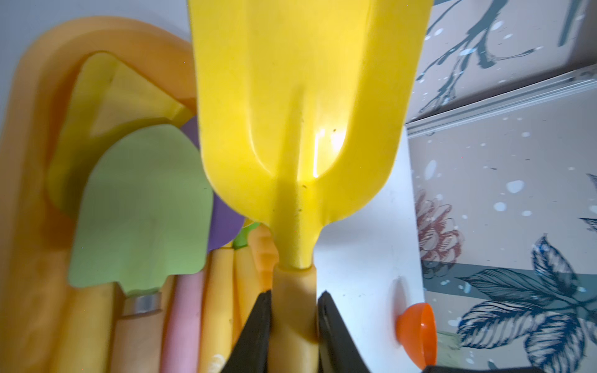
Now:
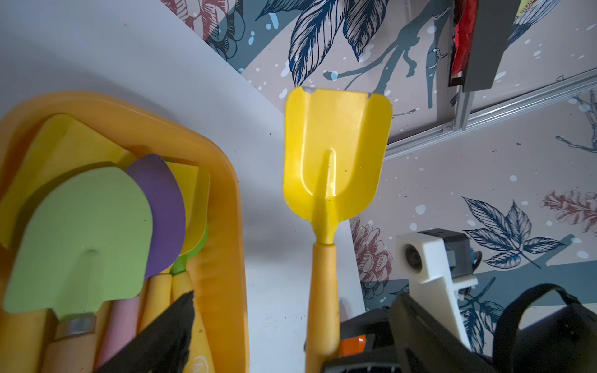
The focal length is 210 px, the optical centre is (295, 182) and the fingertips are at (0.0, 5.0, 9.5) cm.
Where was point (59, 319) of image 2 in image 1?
[126, 294]
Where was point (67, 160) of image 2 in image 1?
[118, 113]
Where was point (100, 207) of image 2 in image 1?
[158, 173]
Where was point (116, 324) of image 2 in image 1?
[181, 300]
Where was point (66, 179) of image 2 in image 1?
[119, 138]
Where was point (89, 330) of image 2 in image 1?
[155, 308]
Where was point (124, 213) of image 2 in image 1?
[182, 181]
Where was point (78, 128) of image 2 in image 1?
[126, 74]
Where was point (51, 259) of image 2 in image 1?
[113, 231]
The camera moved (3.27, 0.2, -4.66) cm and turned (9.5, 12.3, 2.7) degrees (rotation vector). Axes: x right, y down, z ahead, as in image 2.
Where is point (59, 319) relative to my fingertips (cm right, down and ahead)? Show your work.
In image 1: (126, 294)
Lens distortion: small
With the camera's turn undone = (126, 294) rotated by (-9.5, -12.3, -2.7) degrees = (9, 396)
Disparity in y = 396 - 319 = 77 px
Pixels from centre = 396 - 182 = 214 px
Depth = (focal length * move down - pixels from centre * move ahead) / disparity = (210 * 0.2 - 214 * (-4.66)) / 77 = (42 - (-997.24)) / 77 = 1039.24 / 77 = 13.5 cm
Right of the camera ~ -15.2 cm
Down from the camera ~ 8.3 cm
Offset = (right, down, depth) - fingertips = (-15.2, 8.3, 13.5) - (0.0, 5.0, 9.5) = (-15.2, 3.3, 4.0) cm
Between the fingers? no
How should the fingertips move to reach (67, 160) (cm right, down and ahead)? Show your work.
In image 1: (118, 113)
Lens distortion: small
With the camera's turn undone = (118, 113) rotated by (-9.5, -12.3, -2.7) degrees = (30, 149)
Disparity in x = 30 - 67 = -37 px
Pixels from centre = 30 - 295 = -265 px
Depth = (focal length * move right - pixels from centre * move ahead) / disparity = (210 * 3.27 - (-265) * (-4.66)) / (-37) = (686.7 - 1234.9) / (-37) = -548.2 / (-37) = 14.8 cm
Right of the camera = (x - centre x) * depth / focal length = (67 - 295) * 14.8 / 210 = -16.1 cm
Down from the camera = (y - centre y) * depth / focal length = (160 - 182) * 14.8 / 210 = -1.6 cm
Offset = (right, down, depth) - fingertips = (-16.1, -1.6, 14.8) - (0.0, 5.0, 9.5) = (-16.1, -6.6, 5.3) cm
Between the fingers? no
